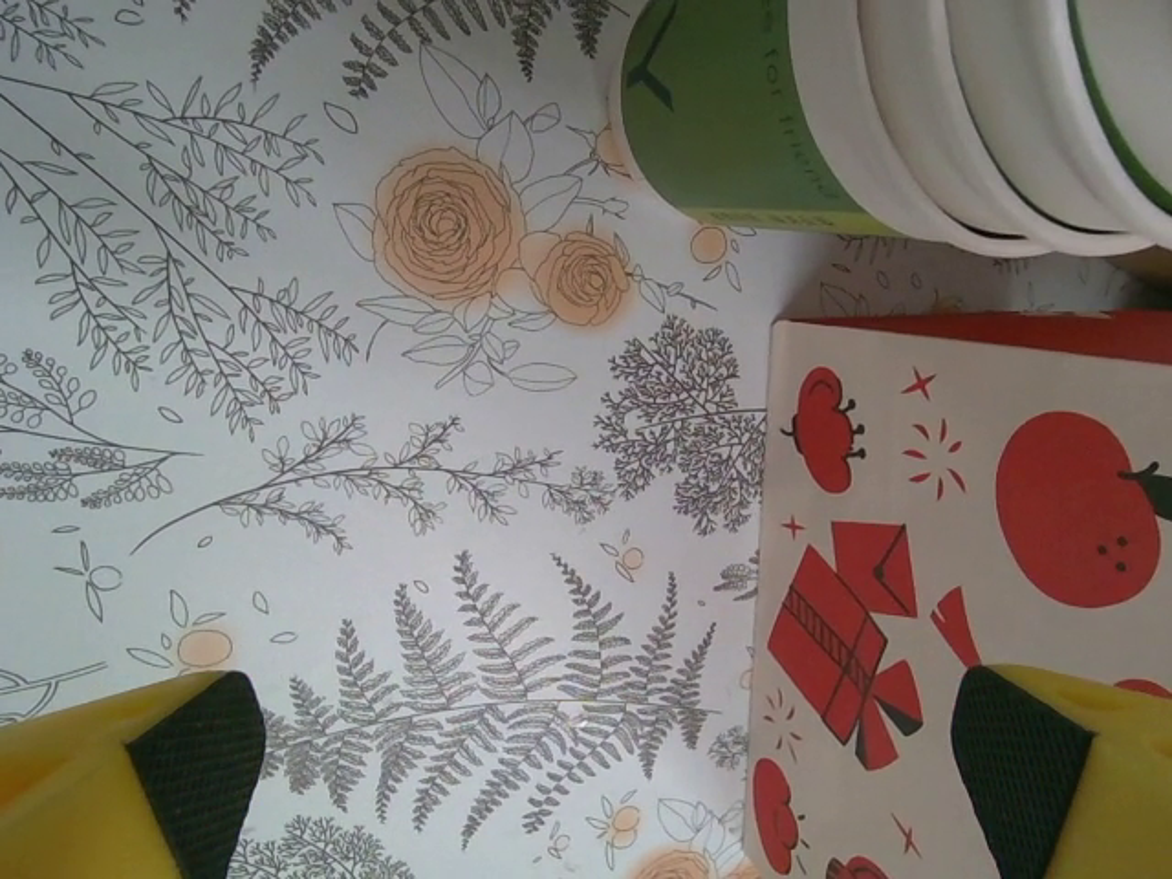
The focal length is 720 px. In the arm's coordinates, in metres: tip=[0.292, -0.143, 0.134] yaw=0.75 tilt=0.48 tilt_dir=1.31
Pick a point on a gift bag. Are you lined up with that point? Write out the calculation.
Gift bag: pixel (971, 489)
Where the gripper would land: (428, 485)
Error right in the picture ≈ 0.111 m
Error up in the picture ≈ 0.006 m
Picture right, in the arm's axes = (cos(yaw), sin(yaw)) = (cos(0.75), sin(0.75)) = (0.732, 0.682)
Picture up, in the arm's axes = (-sin(yaw), cos(yaw)) = (-0.682, 0.732)
Move = error right × picture right + error up × picture up = 0.111 × (0.732, 0.682) + 0.006 × (-0.682, 0.732) = (0.077, 0.080) m
Goal = tip + move = (0.292, -0.143) + (0.077, 0.080) = (0.369, -0.063) m
Distance to move = √(0.077² + 0.080²) = 0.111 m
Lined up (within 0.02 m)? 0.111 ≥ 0.02, so no
